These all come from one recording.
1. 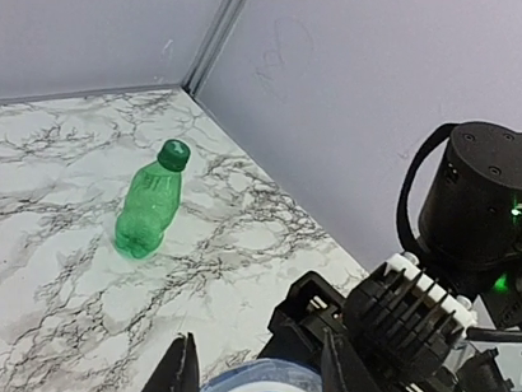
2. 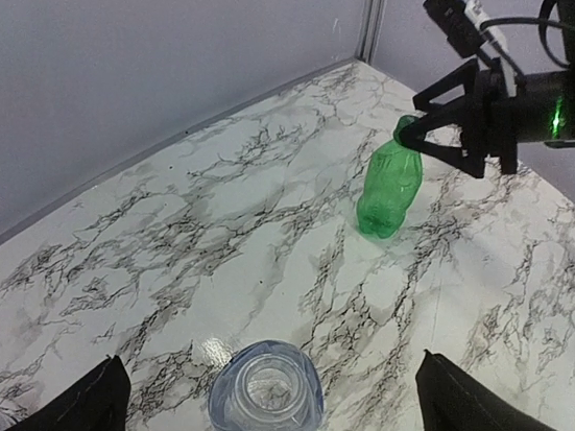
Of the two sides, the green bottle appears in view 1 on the left.
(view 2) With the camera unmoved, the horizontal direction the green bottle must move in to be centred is left.
